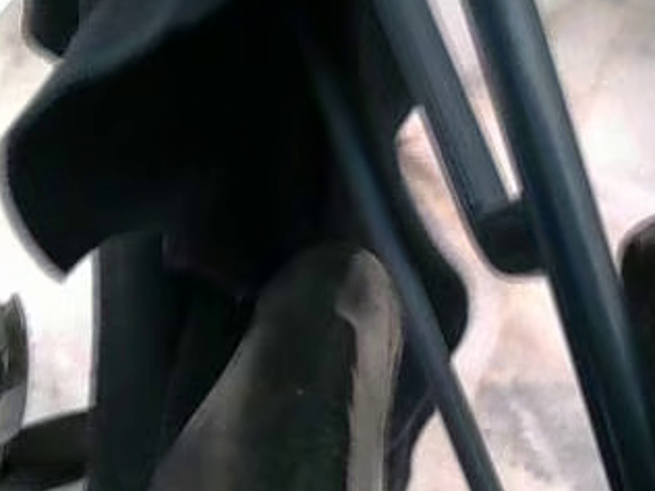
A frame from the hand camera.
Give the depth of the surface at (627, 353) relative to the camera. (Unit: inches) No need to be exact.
3 in, roughly.
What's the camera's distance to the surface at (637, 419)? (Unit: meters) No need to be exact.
I'd estimate 0.07 m.
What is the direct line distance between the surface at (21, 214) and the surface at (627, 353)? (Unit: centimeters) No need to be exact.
Around 10 cm.
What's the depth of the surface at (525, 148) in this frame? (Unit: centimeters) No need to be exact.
8 cm from the camera.
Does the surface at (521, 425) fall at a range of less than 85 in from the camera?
yes
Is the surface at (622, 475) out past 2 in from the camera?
yes
